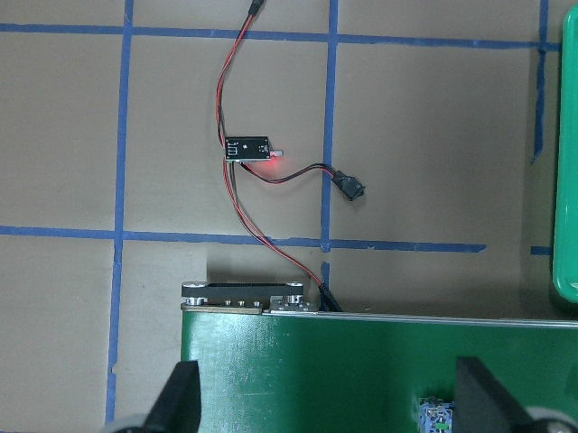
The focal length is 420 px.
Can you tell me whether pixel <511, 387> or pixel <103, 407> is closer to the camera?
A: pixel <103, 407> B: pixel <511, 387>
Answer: B
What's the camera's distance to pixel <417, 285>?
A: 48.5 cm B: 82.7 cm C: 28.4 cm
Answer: A
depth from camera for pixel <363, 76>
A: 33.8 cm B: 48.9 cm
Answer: B
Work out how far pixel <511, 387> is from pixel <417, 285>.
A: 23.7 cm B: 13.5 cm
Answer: B
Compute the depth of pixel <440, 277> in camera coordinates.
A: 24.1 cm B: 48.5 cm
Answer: B
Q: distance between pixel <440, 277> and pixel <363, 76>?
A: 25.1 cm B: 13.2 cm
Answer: A
